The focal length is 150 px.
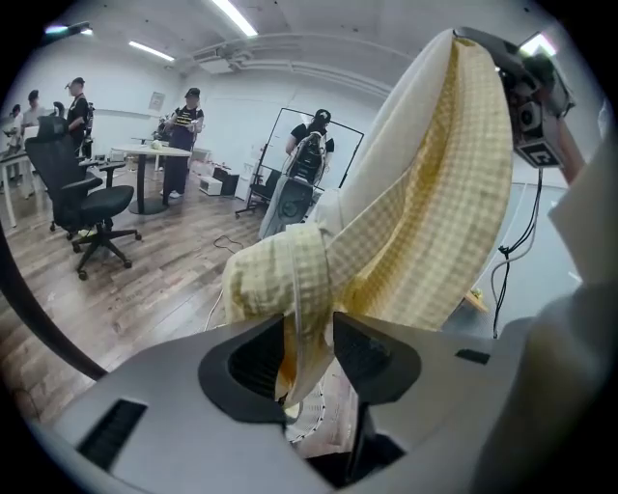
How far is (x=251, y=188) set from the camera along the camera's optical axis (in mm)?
2213

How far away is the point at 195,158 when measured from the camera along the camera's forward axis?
106.18 inches

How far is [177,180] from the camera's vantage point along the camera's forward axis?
171.5 centimetres

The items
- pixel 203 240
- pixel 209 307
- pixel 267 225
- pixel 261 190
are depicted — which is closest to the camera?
pixel 209 307

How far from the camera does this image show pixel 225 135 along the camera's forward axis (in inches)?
103.28

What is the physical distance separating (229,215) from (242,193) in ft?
3.318

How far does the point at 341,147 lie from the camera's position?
1.660 metres

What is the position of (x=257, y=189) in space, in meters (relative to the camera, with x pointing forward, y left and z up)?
(2.298, 0.850, 0.920)

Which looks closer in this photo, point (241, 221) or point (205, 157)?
point (241, 221)

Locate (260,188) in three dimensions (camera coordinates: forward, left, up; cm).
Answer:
(240.2, 83.6, 97.6)

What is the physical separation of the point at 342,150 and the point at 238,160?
229.4 centimetres

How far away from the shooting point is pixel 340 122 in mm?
2188

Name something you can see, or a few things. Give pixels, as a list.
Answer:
- garment [425, 223]

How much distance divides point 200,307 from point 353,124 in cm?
330.2

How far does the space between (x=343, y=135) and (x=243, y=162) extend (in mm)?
2168

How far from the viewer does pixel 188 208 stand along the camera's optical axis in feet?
5.563

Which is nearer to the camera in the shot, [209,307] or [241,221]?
[209,307]

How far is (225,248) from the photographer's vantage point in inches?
53.43
